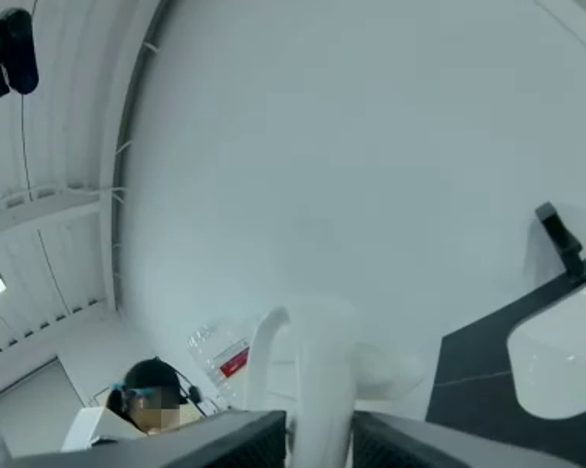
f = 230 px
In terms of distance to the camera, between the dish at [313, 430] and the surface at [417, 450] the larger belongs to the dish at [313, 430].
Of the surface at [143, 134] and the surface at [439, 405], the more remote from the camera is the surface at [143, 134].
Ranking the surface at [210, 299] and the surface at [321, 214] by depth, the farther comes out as the surface at [210, 299].
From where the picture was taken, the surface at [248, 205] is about 0.91 m away.
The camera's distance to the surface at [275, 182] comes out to 0.82 m.
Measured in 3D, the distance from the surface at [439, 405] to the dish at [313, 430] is 0.44 m.
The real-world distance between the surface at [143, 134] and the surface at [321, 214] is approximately 1.34 m.
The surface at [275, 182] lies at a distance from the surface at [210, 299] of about 0.80 m.
